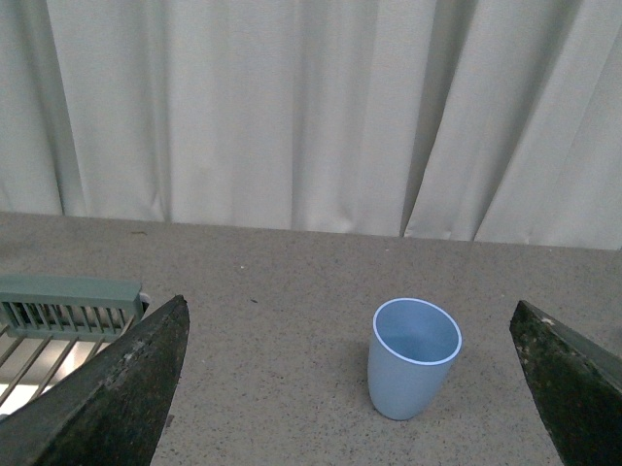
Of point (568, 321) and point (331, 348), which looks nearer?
point (331, 348)

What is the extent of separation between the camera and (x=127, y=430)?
73 millimetres

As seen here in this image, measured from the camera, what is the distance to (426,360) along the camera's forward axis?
1.282 ft

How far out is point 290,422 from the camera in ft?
1.223

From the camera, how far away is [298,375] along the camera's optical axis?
1.374 feet

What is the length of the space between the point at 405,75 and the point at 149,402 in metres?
0.545

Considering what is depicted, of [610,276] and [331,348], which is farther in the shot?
[610,276]

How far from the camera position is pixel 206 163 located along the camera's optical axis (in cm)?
61.2

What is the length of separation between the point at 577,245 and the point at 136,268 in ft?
2.409

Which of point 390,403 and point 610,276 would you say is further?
point 610,276

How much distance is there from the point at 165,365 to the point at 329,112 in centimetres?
53.0

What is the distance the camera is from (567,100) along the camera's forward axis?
1.756 ft

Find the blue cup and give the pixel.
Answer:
(413, 356)

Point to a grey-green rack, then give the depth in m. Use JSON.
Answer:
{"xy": [63, 315], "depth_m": 0.478}

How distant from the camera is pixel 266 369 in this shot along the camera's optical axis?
422 mm

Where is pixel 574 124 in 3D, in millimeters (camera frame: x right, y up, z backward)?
(379, 163, -551)

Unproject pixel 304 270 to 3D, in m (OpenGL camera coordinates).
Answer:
(-0.009, -0.047, -0.576)

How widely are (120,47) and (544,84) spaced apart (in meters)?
0.584

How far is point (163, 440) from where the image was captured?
349 mm
